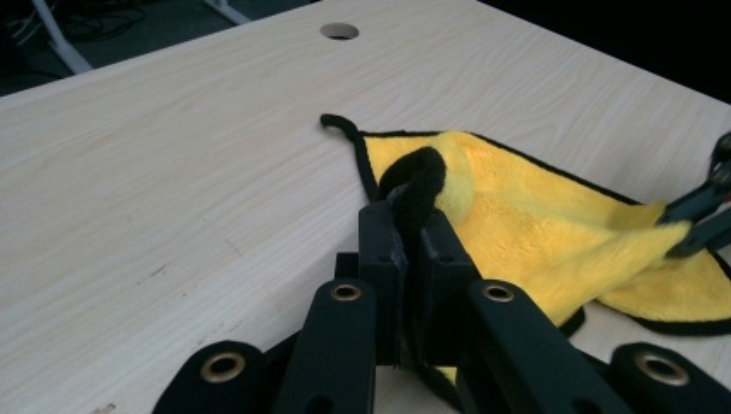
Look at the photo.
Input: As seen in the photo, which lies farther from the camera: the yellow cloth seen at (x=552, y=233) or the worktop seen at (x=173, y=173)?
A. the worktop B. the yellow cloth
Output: A
